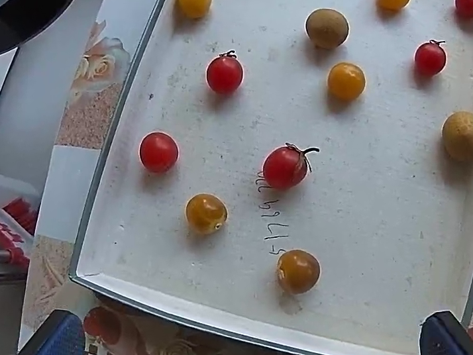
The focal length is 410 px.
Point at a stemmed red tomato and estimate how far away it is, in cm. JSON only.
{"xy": [286, 166], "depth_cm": 21.0}
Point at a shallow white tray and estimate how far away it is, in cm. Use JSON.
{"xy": [393, 220], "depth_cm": 21.8}
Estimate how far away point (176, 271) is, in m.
0.227
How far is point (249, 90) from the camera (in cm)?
23.9
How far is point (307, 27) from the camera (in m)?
0.227
